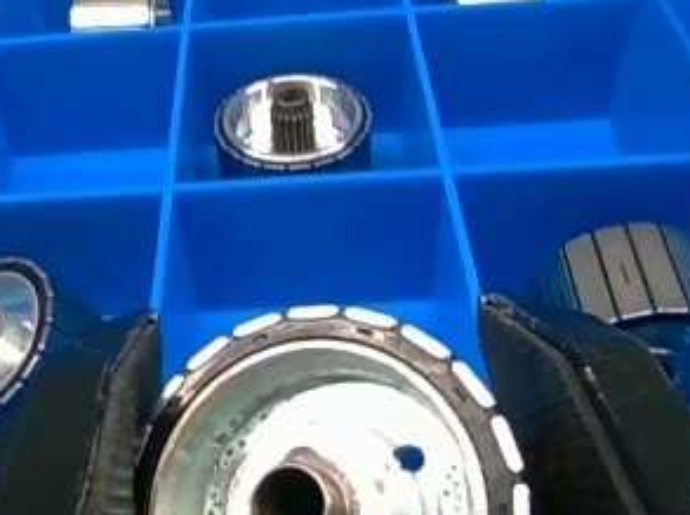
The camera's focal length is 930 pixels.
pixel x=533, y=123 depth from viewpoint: 227 mm
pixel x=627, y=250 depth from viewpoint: 165 mm
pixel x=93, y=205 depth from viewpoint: 172 mm
